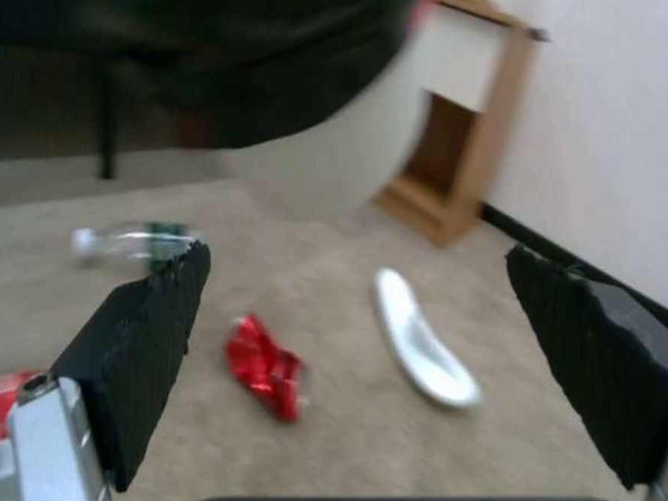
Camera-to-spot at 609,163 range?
104.3 cm
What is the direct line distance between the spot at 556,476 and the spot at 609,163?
81.9 cm
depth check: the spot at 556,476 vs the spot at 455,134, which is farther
The spot at 455,134
